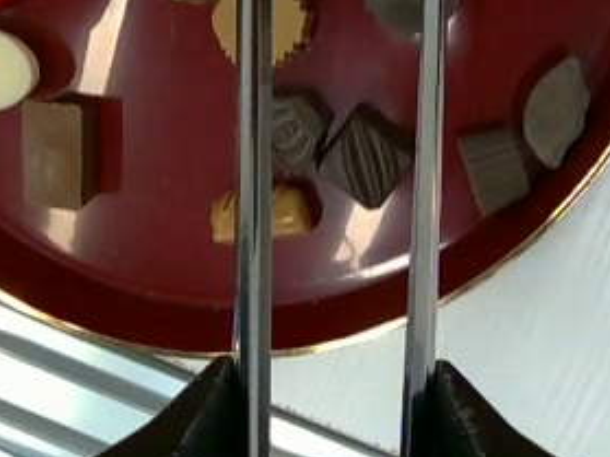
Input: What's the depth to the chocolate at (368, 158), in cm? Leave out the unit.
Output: 26.9
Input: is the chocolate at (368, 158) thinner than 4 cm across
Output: Yes.
